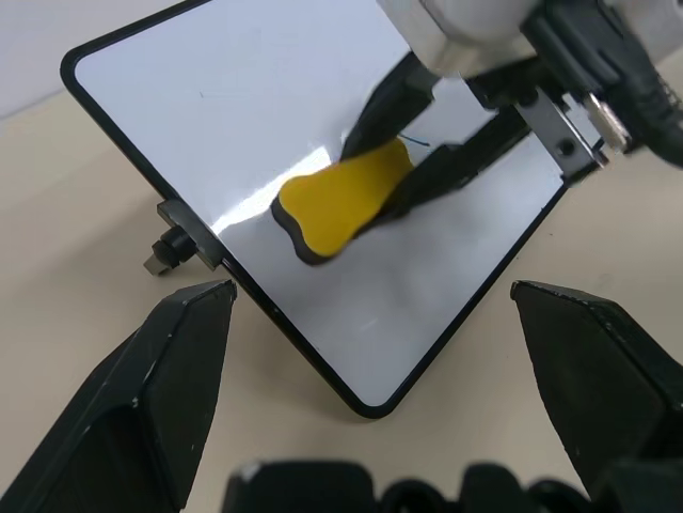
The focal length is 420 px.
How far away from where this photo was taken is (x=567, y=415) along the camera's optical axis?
0.080 m

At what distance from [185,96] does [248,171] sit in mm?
40

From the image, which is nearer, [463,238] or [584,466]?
[584,466]

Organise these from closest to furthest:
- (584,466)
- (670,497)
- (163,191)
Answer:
1. (670,497)
2. (584,466)
3. (163,191)

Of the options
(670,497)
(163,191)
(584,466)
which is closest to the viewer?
(670,497)

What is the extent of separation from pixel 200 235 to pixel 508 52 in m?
0.119

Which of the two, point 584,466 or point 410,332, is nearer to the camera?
point 584,466

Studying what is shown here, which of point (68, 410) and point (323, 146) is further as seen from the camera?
point (323, 146)

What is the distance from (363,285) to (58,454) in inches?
5.28

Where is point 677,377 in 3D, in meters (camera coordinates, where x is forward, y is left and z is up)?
(0.062, -0.051, -0.018)

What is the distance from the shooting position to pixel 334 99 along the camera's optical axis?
0.641 ft

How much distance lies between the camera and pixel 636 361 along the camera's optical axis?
0.065m

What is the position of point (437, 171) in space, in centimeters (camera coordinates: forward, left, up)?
(17.5, -4.1, 3.7)

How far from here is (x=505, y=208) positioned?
0.729 ft

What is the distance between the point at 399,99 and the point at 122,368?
148 mm

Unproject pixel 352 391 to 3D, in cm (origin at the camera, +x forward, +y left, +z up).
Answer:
(16.5, -0.5, -5.2)

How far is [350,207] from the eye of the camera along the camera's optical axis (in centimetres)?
18.1

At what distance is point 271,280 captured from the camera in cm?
16.5

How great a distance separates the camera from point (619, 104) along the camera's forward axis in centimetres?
10.7

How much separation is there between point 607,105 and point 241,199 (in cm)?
12.6

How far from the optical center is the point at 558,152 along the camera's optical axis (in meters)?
0.140

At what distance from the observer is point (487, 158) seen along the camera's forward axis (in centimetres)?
16.9
